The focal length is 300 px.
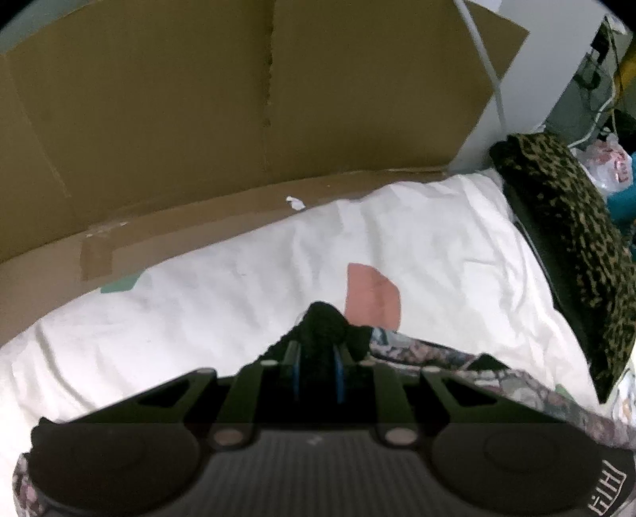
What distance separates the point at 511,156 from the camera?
268 mm

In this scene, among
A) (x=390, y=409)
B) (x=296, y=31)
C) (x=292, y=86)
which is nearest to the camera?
(x=390, y=409)

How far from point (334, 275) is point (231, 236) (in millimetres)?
96

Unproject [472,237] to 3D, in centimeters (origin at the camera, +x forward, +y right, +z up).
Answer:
(25.0, 15.0, 4.2)

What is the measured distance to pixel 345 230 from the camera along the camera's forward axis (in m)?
0.247

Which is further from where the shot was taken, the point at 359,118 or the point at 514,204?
the point at 514,204

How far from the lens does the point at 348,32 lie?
0.502 ft

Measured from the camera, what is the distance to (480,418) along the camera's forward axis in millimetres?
62

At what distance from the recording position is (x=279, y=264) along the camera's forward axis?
22.7 centimetres

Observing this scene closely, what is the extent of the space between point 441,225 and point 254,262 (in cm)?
16.9

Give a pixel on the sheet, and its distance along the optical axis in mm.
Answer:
[437, 247], 252 mm

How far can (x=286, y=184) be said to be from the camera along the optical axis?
0.283 m

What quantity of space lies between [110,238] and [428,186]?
12.43 inches

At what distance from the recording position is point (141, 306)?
19.7 centimetres

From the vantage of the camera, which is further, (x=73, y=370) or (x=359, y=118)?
(x=359, y=118)

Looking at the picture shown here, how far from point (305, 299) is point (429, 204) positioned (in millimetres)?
142

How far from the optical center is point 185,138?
8.06 inches

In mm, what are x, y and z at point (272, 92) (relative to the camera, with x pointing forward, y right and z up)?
(190, -33, 144)
